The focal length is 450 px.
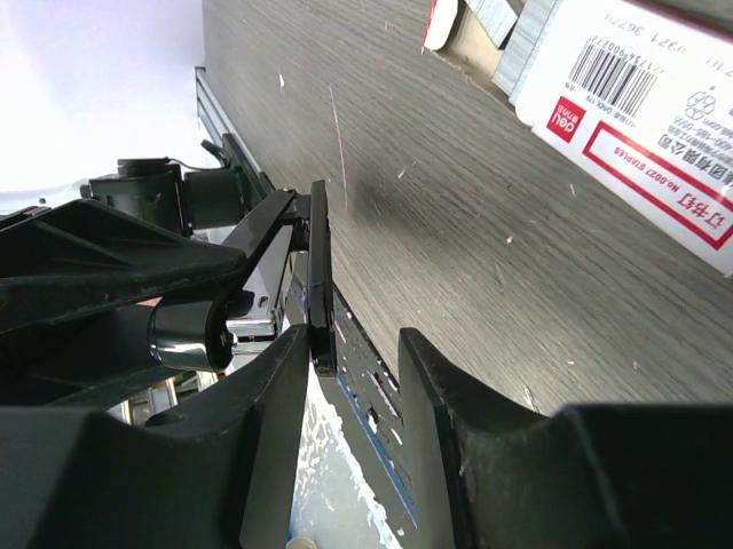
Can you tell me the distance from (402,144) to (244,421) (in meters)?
0.183

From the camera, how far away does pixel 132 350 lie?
0.563ft

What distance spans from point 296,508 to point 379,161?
0.480m

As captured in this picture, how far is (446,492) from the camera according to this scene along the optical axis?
6.4 cm

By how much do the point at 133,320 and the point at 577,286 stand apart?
0.168 meters

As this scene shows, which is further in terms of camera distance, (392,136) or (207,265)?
(392,136)

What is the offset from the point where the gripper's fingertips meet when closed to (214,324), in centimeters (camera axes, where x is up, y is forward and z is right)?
(0.2, 0.9, -4.9)

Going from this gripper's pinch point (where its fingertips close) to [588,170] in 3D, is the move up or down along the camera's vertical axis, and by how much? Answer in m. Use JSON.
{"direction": "up", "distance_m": 0.048}

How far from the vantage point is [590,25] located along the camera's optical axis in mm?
116

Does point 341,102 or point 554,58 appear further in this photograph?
point 341,102

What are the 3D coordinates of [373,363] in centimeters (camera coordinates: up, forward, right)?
(-5.5, 29.6, 0.9)

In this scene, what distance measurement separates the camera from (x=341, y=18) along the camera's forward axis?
25.7 cm

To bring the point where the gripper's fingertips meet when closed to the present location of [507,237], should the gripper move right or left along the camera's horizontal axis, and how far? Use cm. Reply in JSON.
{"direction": "right", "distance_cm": 5.9}

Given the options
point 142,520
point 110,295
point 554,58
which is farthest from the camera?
point 110,295

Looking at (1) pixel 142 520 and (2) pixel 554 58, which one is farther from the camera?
(2) pixel 554 58

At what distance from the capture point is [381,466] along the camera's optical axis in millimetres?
306

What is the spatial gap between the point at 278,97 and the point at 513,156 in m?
0.268

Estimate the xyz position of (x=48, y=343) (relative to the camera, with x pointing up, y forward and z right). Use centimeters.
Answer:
(-2.5, 17.4, -12.2)

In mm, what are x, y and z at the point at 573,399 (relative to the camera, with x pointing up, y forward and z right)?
(-42, 157, 75)

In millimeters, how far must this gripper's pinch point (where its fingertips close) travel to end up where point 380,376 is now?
149

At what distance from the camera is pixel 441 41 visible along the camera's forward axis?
0.175 m

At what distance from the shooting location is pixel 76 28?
22.64 inches

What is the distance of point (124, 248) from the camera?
7.23 inches

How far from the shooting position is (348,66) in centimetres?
25.9

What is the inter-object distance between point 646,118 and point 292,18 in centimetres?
28.5

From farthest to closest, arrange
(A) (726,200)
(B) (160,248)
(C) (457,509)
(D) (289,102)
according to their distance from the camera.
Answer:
(D) (289,102) > (B) (160,248) > (A) (726,200) > (C) (457,509)
